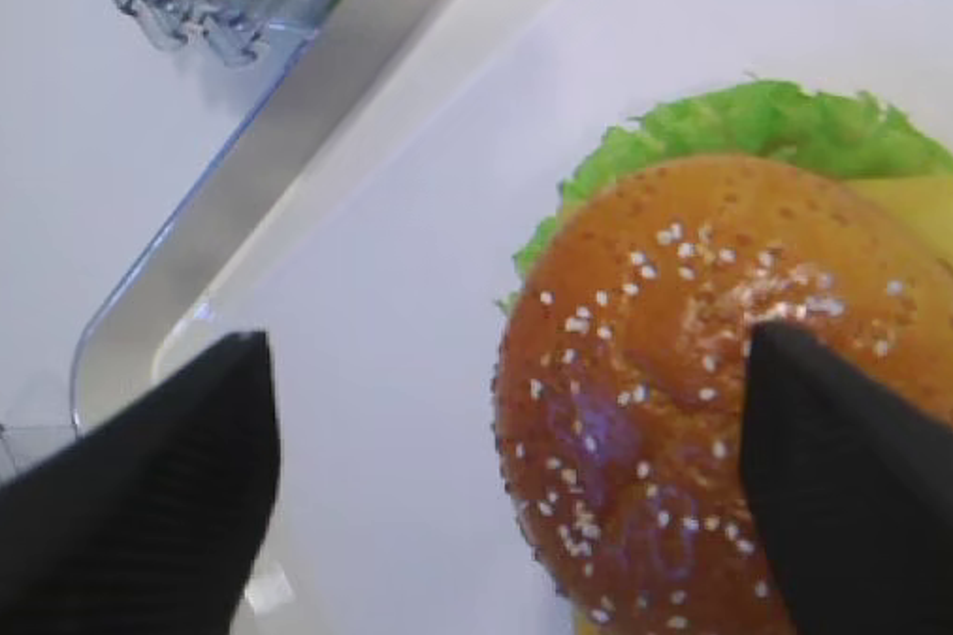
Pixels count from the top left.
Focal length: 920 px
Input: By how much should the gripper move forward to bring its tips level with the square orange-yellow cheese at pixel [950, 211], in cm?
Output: 4.1 cm
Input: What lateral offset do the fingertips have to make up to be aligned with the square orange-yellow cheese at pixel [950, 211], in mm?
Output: right 75 mm
